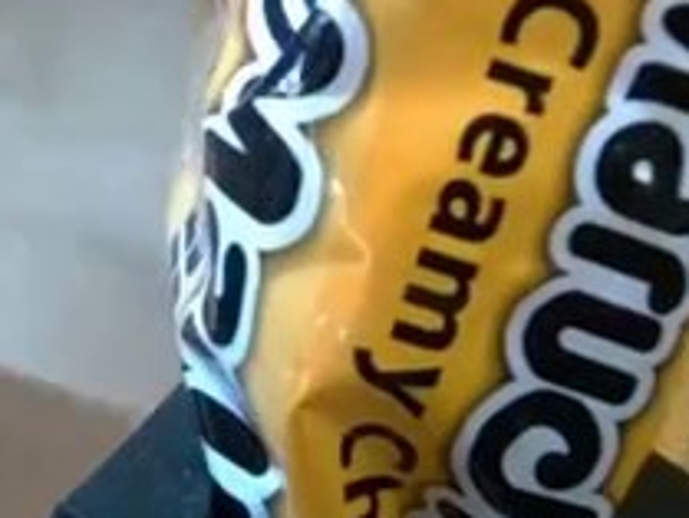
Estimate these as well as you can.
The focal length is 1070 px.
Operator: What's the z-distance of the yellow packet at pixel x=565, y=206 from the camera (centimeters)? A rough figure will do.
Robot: 7 cm.
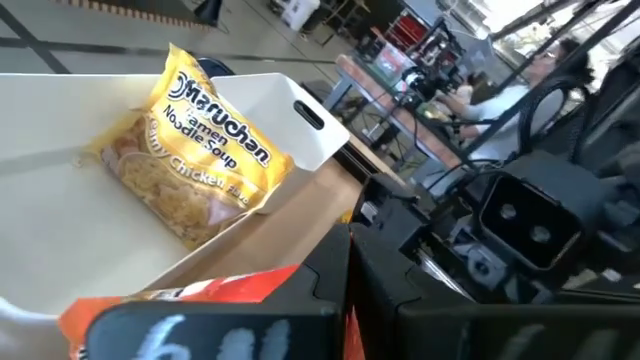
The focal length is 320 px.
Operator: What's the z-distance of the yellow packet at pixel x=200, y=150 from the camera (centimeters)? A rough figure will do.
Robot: 24 cm.
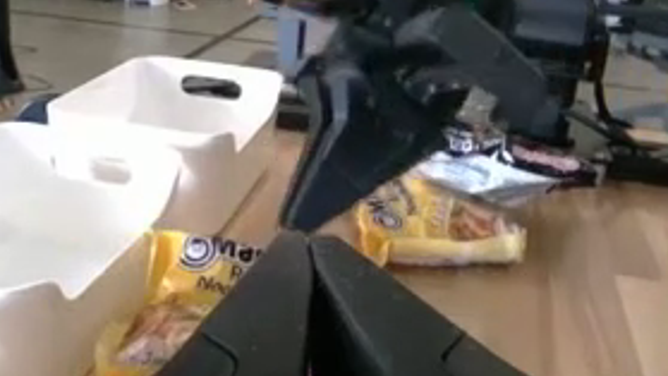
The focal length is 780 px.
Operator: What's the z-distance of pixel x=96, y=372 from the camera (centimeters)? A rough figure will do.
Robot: 39 cm.
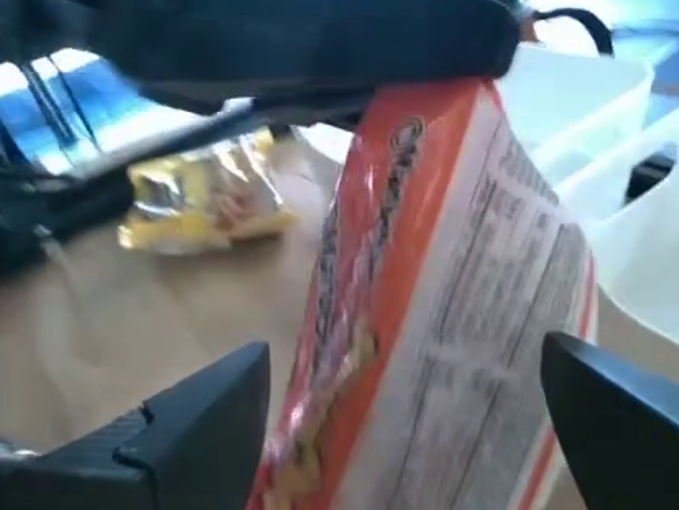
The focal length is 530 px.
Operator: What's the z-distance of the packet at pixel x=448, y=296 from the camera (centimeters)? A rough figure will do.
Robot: 10 cm.
